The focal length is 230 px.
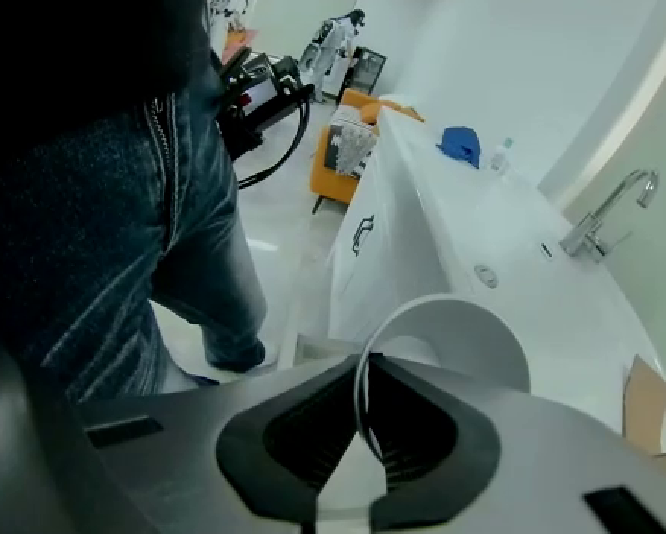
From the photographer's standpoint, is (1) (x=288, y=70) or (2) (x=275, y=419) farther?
(1) (x=288, y=70)

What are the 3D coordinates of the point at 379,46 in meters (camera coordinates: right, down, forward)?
(0.609, -3.428, 2.541)

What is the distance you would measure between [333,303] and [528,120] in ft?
3.346

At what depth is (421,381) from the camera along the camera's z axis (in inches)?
3.03

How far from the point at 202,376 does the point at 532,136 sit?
1.418 meters

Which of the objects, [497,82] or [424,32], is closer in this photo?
[497,82]

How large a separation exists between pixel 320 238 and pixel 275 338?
617mm

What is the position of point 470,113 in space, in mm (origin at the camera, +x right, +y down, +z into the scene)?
(714, -812, 900)

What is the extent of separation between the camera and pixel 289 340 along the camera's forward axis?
10.86 inches

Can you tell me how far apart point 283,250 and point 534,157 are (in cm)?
117.3

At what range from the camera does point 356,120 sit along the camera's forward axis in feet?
5.785

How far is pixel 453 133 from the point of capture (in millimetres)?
563

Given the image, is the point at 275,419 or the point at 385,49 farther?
the point at 385,49

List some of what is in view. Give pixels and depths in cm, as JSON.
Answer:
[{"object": "cup", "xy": [456, 338], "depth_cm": 11.8}]

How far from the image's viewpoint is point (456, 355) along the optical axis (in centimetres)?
12.1

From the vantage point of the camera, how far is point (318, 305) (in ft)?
3.488

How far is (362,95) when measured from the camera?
2063mm

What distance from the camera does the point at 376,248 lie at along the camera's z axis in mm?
505
